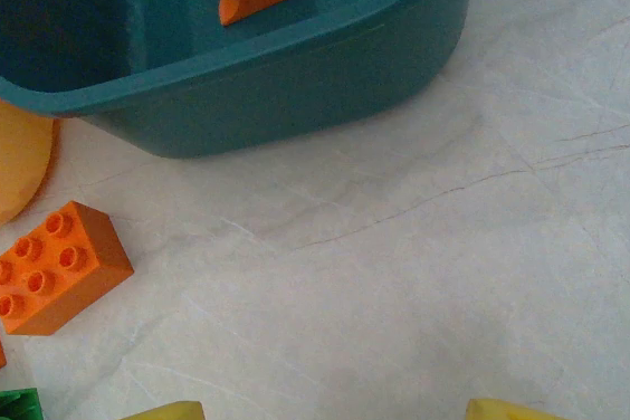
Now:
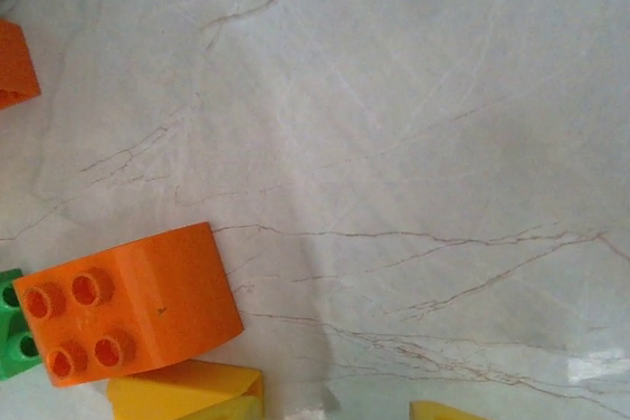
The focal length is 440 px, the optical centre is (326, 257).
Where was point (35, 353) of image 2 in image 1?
out of view
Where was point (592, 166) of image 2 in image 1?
out of view
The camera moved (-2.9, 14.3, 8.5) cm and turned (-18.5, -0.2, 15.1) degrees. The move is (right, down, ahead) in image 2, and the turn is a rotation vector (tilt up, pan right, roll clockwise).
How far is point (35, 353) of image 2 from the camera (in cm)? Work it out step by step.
Match in image 1: out of view, so can't triangulate
Depth by eye ≈ 13.4 cm
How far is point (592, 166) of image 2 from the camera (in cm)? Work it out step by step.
Match in image 1: out of view, so can't triangulate
Depth by eye ≈ 9.0 cm
